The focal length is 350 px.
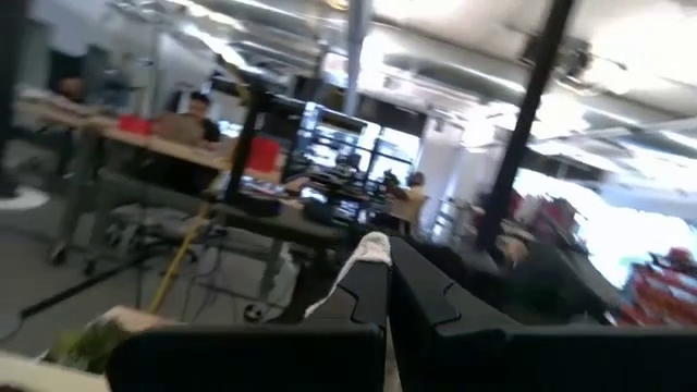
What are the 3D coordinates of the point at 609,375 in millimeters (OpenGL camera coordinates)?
(27, -18, -36)

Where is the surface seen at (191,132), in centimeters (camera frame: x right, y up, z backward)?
(-95.5, 40.0, -209.3)

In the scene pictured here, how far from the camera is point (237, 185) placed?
112.2 cm

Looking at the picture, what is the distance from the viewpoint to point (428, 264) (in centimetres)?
9.0

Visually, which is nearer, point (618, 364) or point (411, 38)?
point (618, 364)

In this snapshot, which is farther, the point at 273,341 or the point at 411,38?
the point at 411,38

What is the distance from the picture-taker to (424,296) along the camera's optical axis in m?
0.071

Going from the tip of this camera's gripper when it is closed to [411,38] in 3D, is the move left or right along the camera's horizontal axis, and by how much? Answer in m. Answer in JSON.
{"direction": "right", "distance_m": 0.505}

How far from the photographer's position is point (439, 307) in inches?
2.60

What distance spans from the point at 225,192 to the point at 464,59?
2635mm

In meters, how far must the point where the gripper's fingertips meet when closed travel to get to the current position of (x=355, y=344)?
0.076

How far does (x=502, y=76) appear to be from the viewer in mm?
3024

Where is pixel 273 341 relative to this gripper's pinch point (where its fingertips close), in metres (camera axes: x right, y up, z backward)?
(-0.018, 0.005, 0.075)

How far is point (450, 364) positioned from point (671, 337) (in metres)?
0.028

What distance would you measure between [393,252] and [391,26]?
3.286m

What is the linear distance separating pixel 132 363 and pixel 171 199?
94.77 inches

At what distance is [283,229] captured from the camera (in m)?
1.122

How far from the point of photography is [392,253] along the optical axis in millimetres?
97

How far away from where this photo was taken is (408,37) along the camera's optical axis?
3.034 metres

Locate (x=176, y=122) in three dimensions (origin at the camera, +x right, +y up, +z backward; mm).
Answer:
(-1043, 460, -2098)

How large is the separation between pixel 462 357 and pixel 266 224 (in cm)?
110.7

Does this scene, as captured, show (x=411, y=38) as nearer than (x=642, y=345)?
No

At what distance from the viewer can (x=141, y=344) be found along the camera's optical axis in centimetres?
3.4
